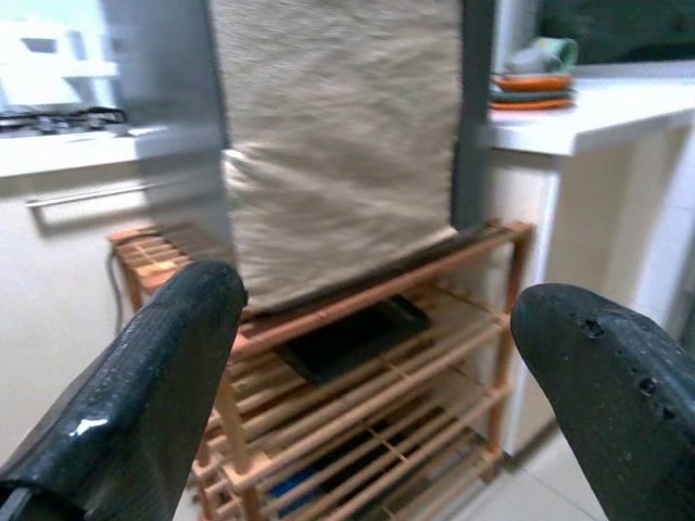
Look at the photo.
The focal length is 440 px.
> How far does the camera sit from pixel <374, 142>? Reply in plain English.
Approximately 47.9 cm.
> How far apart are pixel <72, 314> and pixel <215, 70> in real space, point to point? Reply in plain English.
About 60.4 cm.
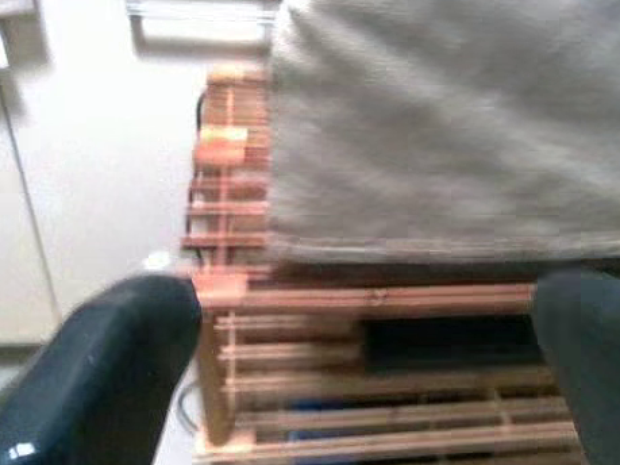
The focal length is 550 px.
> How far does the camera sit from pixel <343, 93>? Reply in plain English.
Approximately 31.4 cm.
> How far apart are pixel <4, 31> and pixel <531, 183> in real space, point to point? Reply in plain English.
About 65.8 cm.
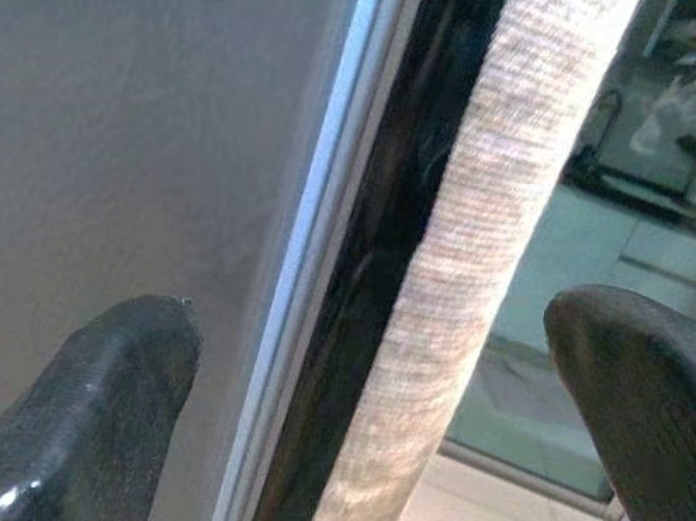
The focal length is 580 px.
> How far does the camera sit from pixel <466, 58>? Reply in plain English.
Approximately 8.3 cm.
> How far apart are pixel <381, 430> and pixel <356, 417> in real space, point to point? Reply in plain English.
About 0.6 cm.
